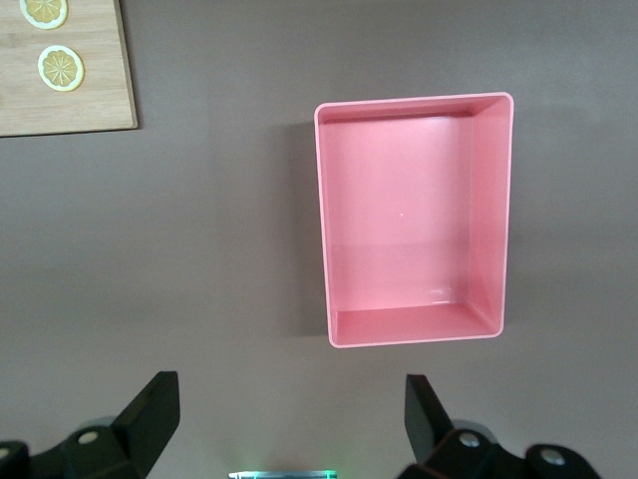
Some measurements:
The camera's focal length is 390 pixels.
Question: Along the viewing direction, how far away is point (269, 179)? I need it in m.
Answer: 0.573 meters

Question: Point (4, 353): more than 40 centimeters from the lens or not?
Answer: yes

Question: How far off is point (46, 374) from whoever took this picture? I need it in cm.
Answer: 64.0 centimeters

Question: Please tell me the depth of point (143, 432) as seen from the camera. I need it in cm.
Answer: 11.9 centimeters

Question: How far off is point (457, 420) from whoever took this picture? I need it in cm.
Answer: 67.0 centimeters

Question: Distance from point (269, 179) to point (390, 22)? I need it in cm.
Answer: 27.4 centimeters

